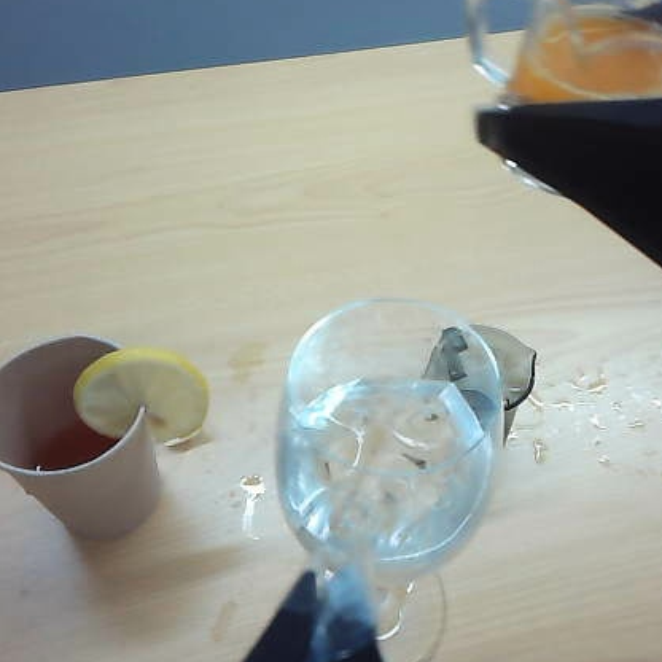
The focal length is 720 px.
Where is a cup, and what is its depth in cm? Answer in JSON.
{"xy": [96, 481], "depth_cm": 32.3}
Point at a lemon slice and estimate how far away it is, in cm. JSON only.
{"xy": [131, 377], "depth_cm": 32.4}
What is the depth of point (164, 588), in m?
0.369
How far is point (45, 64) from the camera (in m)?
0.828
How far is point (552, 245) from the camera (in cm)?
54.2
